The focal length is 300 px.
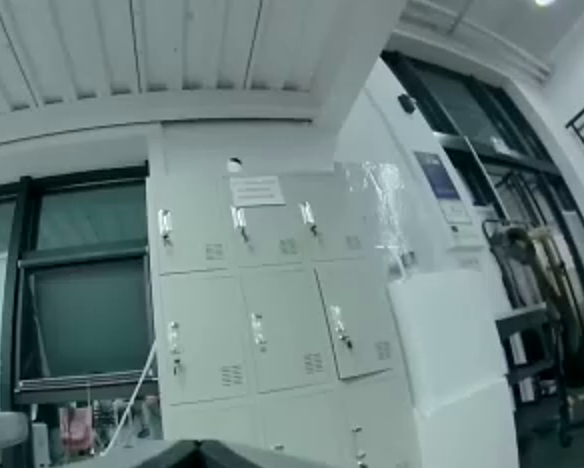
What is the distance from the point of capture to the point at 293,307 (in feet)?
3.584

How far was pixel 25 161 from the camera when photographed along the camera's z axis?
159.3 centimetres

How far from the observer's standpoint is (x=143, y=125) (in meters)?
1.882

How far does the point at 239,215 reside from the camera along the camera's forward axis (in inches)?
47.74

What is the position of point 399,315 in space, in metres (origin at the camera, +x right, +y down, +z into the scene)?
(0.436, 0.308, 1.203)

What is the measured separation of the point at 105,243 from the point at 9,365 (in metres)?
0.954

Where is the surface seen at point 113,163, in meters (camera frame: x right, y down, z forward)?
(-1.272, -0.573, 1.960)

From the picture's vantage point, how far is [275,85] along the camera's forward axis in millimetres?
2278

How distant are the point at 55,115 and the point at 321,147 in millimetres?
1912

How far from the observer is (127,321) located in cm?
152.8

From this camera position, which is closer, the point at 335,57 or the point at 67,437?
the point at 67,437

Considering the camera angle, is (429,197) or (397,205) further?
(429,197)

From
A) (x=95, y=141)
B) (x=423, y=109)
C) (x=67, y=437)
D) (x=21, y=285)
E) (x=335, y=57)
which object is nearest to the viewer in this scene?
(x=67, y=437)

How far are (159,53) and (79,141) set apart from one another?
0.786 metres

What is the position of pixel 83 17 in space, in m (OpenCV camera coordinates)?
(-1.067, -1.316, 1.306)

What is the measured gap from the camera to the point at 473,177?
351.2 centimetres

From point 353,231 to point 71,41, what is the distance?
1916 millimetres

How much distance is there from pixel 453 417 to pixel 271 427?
0.730m

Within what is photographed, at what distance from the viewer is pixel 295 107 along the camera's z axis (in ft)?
7.510

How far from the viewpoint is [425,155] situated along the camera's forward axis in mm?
2726

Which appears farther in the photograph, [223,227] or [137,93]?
[137,93]

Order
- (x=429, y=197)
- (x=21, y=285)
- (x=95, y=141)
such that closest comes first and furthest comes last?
(x=21, y=285), (x=95, y=141), (x=429, y=197)

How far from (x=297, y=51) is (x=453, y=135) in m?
2.570
